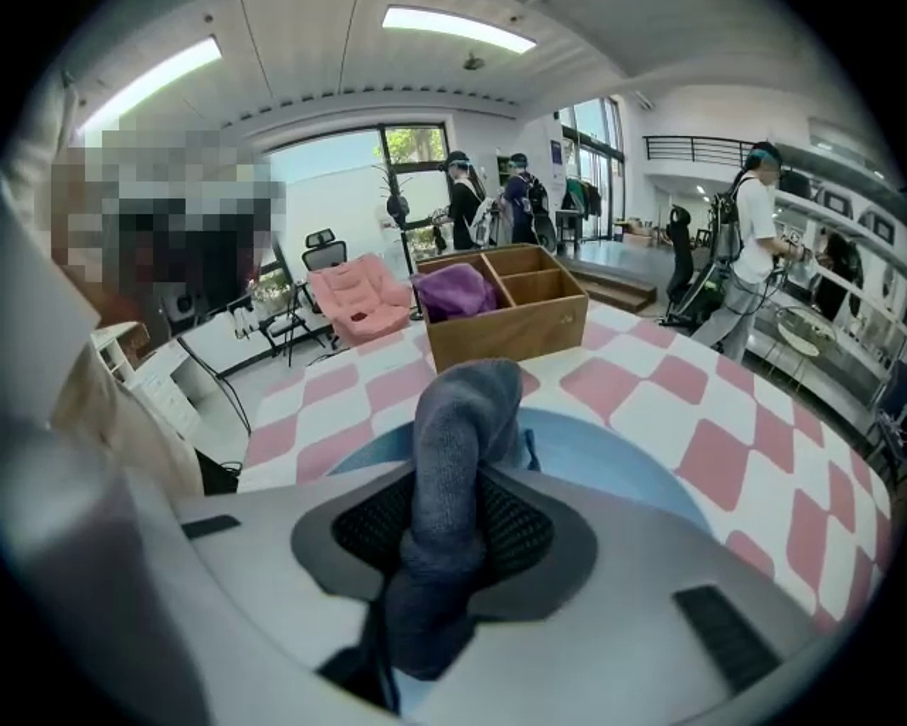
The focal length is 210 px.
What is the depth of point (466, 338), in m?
0.226
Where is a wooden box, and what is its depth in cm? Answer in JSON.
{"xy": [540, 316], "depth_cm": 22.7}
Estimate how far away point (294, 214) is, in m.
2.005
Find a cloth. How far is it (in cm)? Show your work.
Position in the image: (455, 291)
Opposite edges: (448, 267), (462, 316)
Apparent size = √((462 - 448)² + (316 - 267)²) = 51 px
Actual size ≈ 5.4 cm
Depth = focal length · actual size / apparent size = 210 · 5.4 / 51 = 22.2 cm
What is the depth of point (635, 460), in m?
0.104
